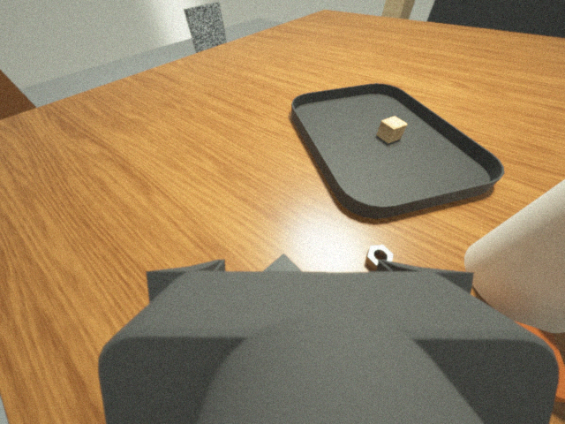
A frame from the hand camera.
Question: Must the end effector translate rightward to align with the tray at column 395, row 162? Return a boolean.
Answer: True

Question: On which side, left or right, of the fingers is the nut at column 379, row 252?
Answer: Right

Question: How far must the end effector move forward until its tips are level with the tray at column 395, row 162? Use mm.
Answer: 146 mm

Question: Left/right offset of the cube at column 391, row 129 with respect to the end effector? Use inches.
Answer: Right 5.1 in

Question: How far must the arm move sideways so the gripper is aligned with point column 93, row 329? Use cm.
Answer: Left 16.0 cm

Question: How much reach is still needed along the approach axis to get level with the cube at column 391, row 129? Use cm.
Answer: 16.3 cm

